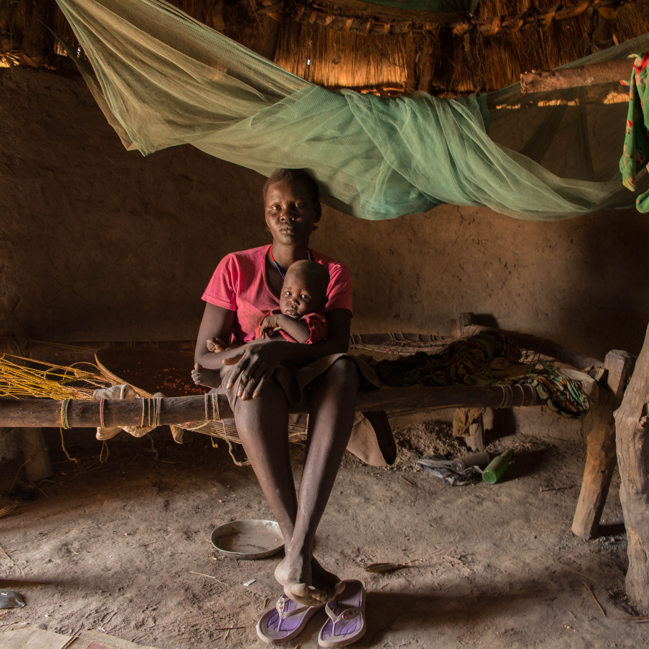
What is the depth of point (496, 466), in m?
3.102
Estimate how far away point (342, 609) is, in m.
1.854
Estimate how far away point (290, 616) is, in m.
1.854
